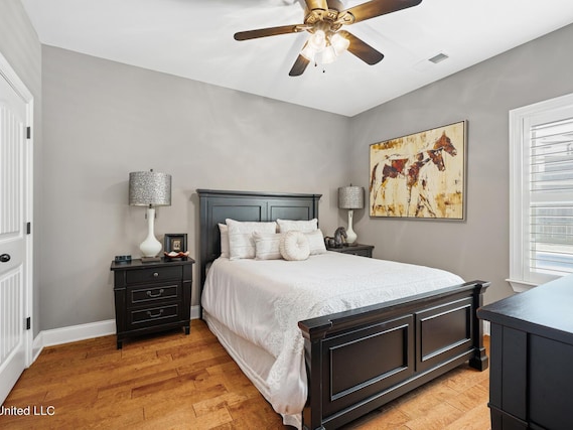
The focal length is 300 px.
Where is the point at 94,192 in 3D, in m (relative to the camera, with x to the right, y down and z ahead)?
(-1.91, -0.22, 3.01)

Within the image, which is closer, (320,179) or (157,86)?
(157,86)

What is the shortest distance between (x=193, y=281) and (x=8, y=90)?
2307 mm

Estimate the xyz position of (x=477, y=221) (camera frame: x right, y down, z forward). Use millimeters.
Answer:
(1988, 63, 3122)

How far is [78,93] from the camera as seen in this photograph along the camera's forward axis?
2.94 meters

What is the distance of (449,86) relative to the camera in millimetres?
3357

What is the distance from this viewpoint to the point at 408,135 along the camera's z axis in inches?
151

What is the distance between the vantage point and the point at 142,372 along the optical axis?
234cm

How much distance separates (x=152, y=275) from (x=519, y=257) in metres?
3.44

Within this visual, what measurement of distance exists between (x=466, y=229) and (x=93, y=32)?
405 cm

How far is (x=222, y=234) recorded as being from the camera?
3.40 m

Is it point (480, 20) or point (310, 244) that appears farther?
point (310, 244)

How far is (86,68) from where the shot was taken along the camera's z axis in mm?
2976

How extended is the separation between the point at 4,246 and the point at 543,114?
4.29 m

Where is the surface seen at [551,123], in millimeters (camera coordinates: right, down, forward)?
(2309, -799, 2616)

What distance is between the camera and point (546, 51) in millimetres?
2610

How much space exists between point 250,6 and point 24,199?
2.26 m

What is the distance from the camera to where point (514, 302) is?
3.05ft

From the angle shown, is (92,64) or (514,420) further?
(92,64)

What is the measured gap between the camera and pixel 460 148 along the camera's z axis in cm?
324

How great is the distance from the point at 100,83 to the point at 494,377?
3.75 meters

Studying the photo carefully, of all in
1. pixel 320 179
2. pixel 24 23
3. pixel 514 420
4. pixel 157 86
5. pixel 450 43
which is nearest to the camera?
pixel 514 420

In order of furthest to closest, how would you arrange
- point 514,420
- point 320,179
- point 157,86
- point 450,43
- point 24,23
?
point 320,179, point 157,86, point 450,43, point 24,23, point 514,420
